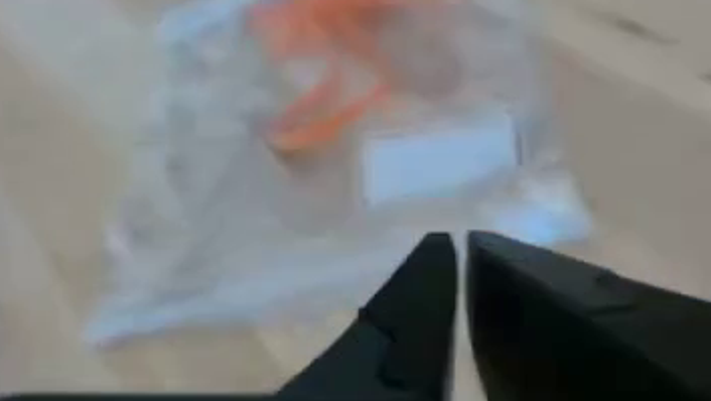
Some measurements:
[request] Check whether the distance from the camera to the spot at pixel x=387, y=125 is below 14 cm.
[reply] nope
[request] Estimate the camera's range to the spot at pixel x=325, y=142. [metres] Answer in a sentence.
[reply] Looking through the camera, the spot at pixel x=325, y=142 is about 0.220 m away.
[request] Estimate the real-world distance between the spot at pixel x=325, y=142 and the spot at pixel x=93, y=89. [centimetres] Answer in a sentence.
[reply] The direct distance between the spot at pixel x=325, y=142 and the spot at pixel x=93, y=89 works out to 13.2 cm.
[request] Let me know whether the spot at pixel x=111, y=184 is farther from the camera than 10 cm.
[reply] yep
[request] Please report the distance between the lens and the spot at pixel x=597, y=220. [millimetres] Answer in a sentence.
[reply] The camera sees the spot at pixel x=597, y=220 at a depth of 160 mm.
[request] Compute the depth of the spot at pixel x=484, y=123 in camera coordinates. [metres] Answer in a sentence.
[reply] The spot at pixel x=484, y=123 appears at a camera distance of 0.190 m.
